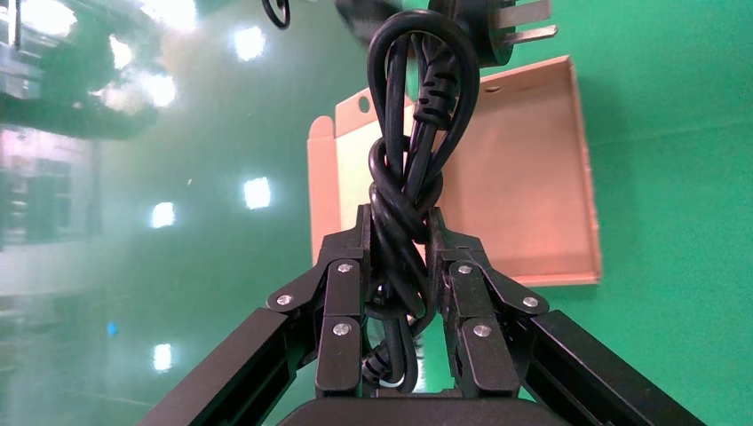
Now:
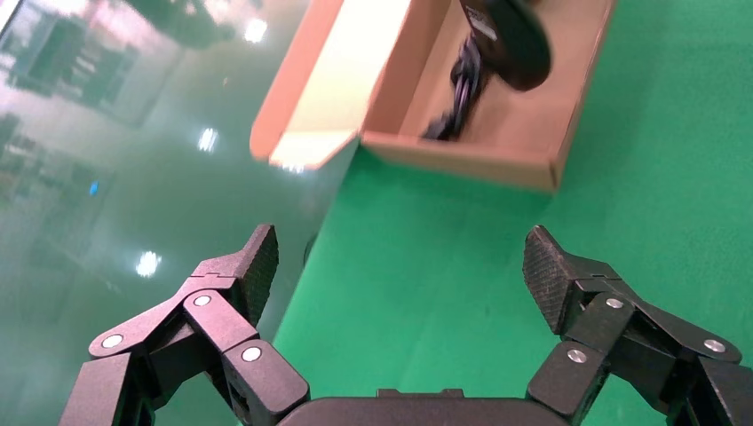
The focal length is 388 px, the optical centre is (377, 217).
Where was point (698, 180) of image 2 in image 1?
[702, 252]
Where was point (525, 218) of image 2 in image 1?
[589, 310]
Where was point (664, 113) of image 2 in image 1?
[658, 207]
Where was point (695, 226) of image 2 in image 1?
[714, 286]
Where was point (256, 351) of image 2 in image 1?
on the gripper
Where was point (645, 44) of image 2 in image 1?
[622, 156]
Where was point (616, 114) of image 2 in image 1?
[623, 215]
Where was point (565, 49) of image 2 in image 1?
[562, 171]
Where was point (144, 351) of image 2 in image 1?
on the gripper
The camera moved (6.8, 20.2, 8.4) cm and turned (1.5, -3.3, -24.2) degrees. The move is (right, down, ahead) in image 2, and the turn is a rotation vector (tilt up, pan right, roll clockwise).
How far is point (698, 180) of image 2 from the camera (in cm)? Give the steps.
Same point in image 1: (702, 252)
Lens distortion: small
With the camera's turn undone = (702, 252) rotated by (-1.5, 3.3, 24.2) degrees = (695, 407)
Shift in y = 407 − 180 = 227 px
Pixels from centre = 407 − 217 = 190 px
Depth = (focal length × move down − pixels from centre × move ahead) ÷ shift = (388 × 20.2 − 190 × 8.4) ÷ 227 = (7837.6 − 1596) ÷ 227 = 6241.6 ÷ 227 = 27.5 cm
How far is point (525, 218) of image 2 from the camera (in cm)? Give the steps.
Same point in image 1: (589, 310)
Lens distortion: small
With the camera's turn undone = (589, 310) rotated by (-1.5, 3.3, 24.2) degrees = (558, 410)
Shift in y = 410 − 218 = 192 px
Pixels from centre = 410 − 217 = 193 px
Depth = (focal length × move down − pixels from centre × move ahead) ÷ shift = (388 × 20.2 − 193 × 8.4) ÷ 192 = (7837.6 − 1621.2) ÷ 192 = 6216.4 ÷ 192 = 32.4 cm
